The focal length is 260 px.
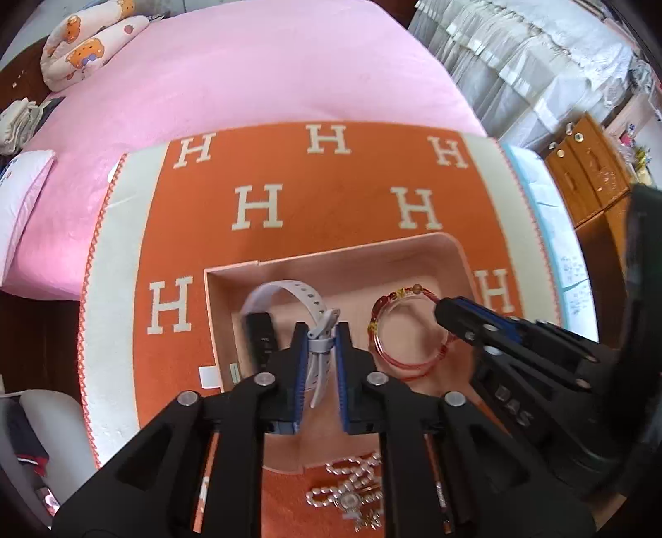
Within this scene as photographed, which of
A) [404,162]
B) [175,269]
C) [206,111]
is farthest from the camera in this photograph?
[206,111]

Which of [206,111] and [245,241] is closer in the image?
[245,241]

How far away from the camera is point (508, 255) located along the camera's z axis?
0.221 metres

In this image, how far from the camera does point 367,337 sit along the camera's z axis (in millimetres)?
183

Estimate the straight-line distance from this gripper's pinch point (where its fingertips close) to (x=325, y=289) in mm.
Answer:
60

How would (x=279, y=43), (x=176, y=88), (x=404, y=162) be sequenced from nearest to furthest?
(x=404, y=162)
(x=176, y=88)
(x=279, y=43)

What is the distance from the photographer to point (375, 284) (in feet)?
0.642

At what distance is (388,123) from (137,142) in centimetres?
51.0

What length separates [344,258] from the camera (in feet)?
0.547

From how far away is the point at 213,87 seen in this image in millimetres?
467

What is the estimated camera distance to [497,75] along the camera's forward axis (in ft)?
2.472

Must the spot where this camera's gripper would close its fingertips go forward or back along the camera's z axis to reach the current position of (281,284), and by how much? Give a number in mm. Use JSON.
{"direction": "forward", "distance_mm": 20}

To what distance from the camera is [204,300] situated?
18.4 cm

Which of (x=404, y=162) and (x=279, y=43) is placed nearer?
(x=404, y=162)

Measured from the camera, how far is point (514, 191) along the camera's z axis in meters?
0.256

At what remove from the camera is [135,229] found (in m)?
0.199

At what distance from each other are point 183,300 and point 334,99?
1.591 ft

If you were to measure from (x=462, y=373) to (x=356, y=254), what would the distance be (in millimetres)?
129

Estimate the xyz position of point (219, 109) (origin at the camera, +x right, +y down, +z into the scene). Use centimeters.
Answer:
(-22.4, -31.9, 43.6)

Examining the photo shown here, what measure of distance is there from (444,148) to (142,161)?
1.195ft

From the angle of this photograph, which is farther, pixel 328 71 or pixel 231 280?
pixel 328 71

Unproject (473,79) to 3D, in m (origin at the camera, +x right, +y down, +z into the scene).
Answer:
(0.785, -0.955, 0.913)

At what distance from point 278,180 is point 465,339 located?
201mm

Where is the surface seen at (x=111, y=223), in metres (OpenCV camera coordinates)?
(-0.226, -0.039, 0.198)

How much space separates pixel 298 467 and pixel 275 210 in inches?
7.67

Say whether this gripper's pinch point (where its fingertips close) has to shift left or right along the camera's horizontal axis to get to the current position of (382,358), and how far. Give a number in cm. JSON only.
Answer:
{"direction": "right", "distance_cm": 4.3}

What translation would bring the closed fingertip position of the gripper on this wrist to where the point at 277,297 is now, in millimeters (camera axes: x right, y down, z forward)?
(-35, -7, 56)
